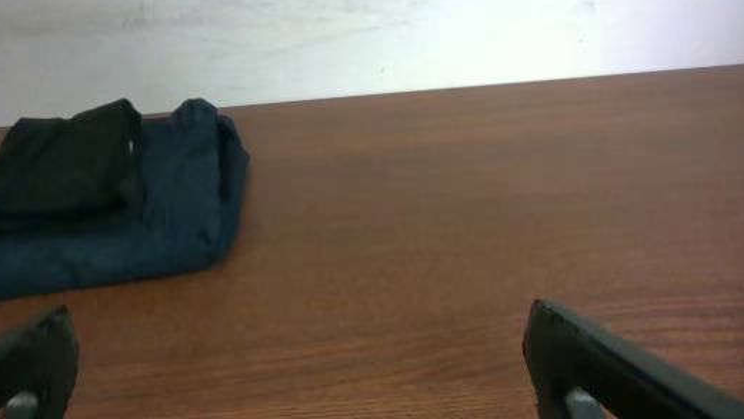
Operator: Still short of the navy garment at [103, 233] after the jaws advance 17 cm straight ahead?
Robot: yes
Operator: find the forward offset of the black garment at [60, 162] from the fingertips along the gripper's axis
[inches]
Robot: Close to 11 in.
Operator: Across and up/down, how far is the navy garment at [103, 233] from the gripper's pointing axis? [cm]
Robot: The sideways and vertical offset from the gripper's axis to the navy garment at [103, 233] is 15 cm to the left and 12 cm down.
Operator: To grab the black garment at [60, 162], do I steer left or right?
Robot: Left for the black garment at [60, 162].
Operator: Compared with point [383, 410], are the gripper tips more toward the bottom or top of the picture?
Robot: The gripper tips are closer to the top edge than point [383, 410].
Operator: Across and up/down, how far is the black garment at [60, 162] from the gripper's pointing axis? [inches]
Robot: You'd move 8 in to the left and 4 in down.
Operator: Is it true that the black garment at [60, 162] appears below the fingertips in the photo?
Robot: No.
